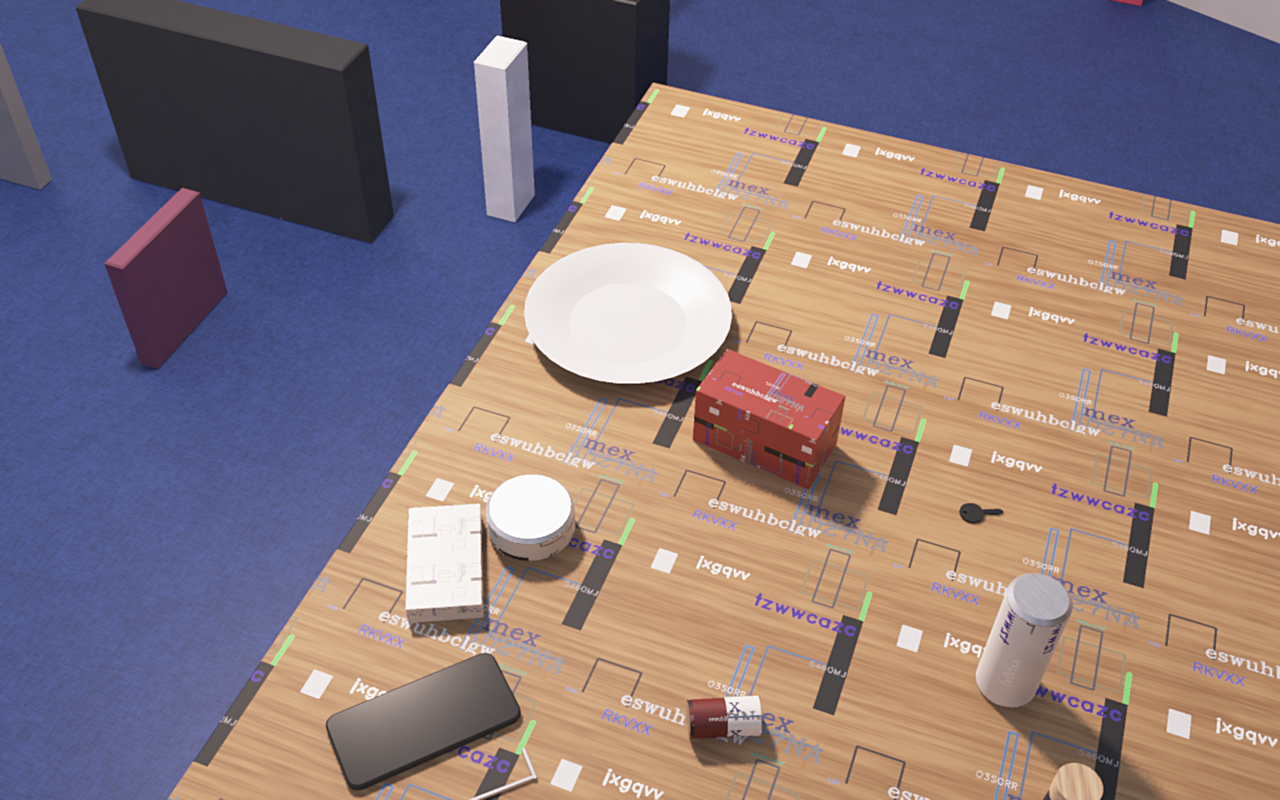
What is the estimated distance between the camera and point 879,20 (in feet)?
12.167

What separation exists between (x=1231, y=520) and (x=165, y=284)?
2082 millimetres

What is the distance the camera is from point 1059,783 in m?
0.846

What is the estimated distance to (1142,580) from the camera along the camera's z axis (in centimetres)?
124.3

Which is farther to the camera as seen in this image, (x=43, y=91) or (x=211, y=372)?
(x=43, y=91)

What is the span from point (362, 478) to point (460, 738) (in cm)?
145.7

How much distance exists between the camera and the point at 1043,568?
1.251 m

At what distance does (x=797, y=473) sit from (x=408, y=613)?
15.97 inches

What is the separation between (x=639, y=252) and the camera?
5.032 feet

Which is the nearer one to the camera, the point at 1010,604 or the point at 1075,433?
the point at 1010,604

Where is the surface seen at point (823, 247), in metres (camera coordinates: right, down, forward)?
(0.222, -0.184, 1.577)

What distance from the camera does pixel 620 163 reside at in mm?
1687

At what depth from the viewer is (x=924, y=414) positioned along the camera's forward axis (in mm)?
1388

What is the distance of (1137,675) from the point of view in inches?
46.09

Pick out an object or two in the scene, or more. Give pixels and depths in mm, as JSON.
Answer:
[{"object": "box", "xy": [767, 418], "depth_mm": 1277}, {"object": "phone", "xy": [421, 720], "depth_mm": 1118}]

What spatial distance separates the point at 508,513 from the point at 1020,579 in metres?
0.471

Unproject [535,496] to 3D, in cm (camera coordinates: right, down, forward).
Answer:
(-10.1, 9.3, 125.6)

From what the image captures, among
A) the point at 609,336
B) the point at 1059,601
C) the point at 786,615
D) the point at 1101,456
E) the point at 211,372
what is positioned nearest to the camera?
the point at 1059,601
